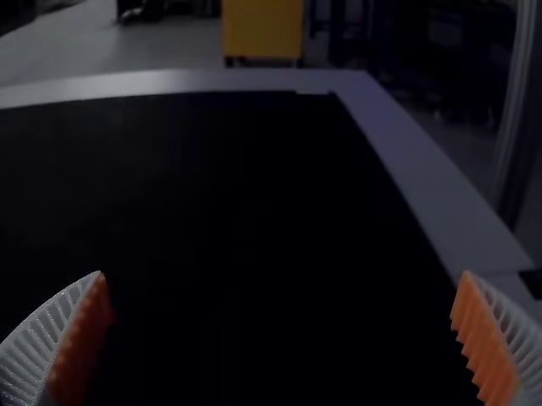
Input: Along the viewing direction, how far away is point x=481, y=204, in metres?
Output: 0.546 metres
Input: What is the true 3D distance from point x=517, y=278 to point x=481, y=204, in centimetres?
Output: 15.5 centimetres
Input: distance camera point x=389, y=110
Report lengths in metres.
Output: 0.842 metres
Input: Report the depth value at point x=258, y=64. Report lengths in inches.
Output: 153.0 inches
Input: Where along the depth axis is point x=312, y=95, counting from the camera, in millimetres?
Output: 894 millimetres
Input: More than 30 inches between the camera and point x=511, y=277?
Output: no
